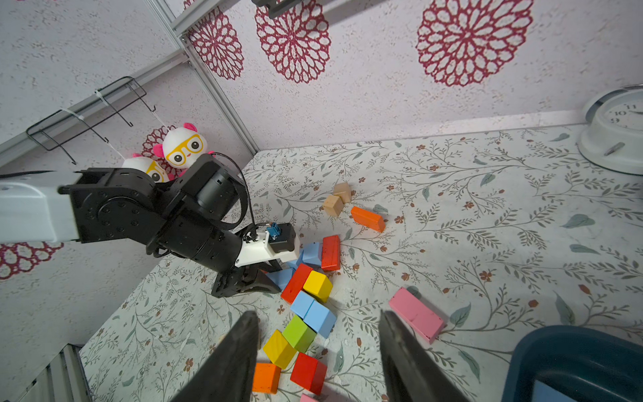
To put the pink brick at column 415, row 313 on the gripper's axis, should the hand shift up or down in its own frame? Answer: It's down.
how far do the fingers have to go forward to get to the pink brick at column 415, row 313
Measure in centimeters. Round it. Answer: 13 centimeters or so.
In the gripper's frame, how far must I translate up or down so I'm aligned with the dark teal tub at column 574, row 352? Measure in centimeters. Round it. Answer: Go 11 centimeters down.
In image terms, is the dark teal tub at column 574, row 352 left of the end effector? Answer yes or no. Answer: No
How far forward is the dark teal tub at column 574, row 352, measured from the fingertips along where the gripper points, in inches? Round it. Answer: Close to 2 inches.
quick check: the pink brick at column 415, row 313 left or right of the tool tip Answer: That's right.
